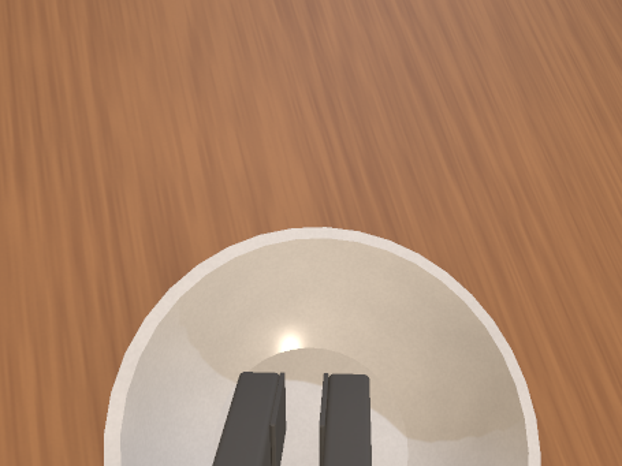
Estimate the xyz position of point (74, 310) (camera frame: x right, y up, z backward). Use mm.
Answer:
(-59, -19, -168)

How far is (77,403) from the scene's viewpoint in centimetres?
15.9

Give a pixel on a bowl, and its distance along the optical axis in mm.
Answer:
(313,328), 172 mm

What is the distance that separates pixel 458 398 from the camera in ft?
0.537

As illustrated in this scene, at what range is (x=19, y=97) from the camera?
191 mm

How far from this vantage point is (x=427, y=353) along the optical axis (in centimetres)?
16.9

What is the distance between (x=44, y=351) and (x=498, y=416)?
0.363 ft

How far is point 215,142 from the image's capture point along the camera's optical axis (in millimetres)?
199

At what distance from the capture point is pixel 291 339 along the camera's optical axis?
171 mm

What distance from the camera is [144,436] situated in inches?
5.49

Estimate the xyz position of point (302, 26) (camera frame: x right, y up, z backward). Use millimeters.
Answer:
(-3, 72, -227)

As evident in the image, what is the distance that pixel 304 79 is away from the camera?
0.217m

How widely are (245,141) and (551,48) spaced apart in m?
0.133
